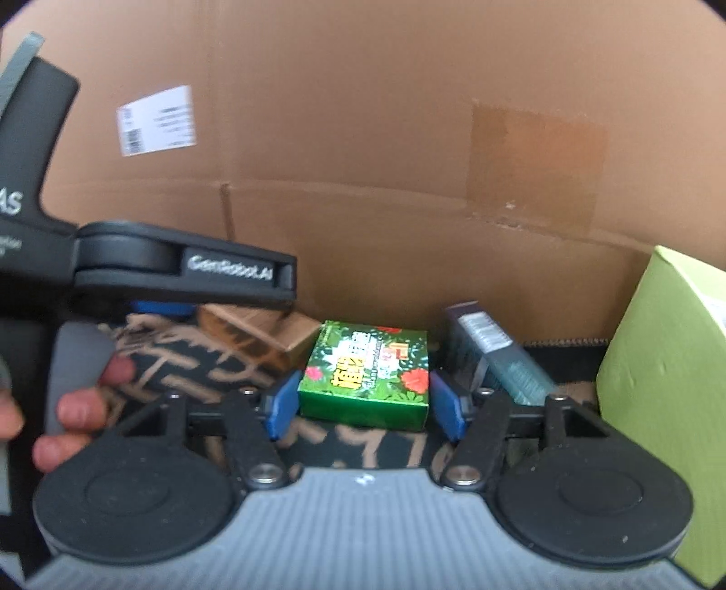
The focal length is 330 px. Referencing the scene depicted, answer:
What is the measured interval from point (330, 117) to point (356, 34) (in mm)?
44

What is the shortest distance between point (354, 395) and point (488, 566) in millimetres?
105

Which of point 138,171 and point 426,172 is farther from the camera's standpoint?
point 138,171

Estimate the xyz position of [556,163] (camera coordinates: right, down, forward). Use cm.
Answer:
(8.8, -6.0, 12.8)

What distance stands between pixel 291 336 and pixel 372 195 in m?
0.08

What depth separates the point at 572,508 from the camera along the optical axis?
0.04m

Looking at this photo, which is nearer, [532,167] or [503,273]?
[532,167]

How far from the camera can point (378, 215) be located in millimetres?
167

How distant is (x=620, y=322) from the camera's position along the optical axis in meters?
0.16

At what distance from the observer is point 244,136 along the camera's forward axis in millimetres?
161

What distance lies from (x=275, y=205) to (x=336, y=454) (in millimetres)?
132

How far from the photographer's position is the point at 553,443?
6.3 cm

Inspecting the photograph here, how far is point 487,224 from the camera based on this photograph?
0.15 meters

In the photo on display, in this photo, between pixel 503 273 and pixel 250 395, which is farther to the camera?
pixel 503 273

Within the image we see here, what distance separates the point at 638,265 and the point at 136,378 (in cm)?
28.5

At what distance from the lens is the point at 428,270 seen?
0.577ft

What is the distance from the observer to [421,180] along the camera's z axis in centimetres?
15.2

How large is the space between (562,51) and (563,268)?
10.8 centimetres

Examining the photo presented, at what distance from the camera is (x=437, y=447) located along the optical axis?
0.454 feet

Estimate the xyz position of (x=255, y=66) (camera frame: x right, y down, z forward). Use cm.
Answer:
(-5.5, -11.6, 13.8)

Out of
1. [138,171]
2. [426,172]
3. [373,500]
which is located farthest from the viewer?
[138,171]

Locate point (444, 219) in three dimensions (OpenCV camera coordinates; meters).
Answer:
(0.040, -0.036, 0.159)

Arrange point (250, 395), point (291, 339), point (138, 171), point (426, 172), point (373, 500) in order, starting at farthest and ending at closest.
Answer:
point (138, 171) → point (291, 339) → point (426, 172) → point (250, 395) → point (373, 500)
